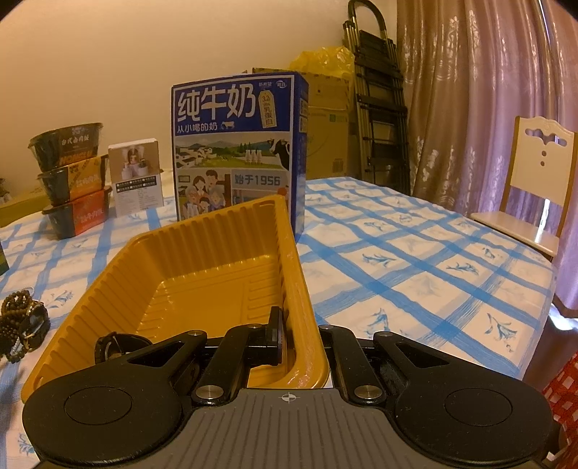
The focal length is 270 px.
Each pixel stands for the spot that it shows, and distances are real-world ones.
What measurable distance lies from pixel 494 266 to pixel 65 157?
89.7cm

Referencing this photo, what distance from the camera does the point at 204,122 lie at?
1.277 ft

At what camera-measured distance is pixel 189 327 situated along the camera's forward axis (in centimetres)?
22.6

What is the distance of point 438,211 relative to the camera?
0.669 m

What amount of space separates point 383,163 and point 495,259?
132.5 cm

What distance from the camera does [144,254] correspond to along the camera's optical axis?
0.316 meters

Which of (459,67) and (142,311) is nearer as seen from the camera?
(142,311)

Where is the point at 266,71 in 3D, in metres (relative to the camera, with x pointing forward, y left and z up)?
(0.714, 0.068, 0.559)

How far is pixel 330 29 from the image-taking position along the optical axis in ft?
3.983

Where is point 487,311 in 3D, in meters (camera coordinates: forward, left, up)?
(0.269, -0.254, -0.079)

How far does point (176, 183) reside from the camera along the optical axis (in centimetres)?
44.6

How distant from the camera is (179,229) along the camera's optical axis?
1.048 feet

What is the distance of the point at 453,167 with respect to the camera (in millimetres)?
1372

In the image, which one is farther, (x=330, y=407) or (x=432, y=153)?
(x=432, y=153)

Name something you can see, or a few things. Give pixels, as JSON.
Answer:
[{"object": "chair", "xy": [534, 202]}]

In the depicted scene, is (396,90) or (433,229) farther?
(396,90)

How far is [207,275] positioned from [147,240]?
0.094 meters

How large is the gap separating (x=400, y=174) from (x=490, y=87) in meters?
0.901
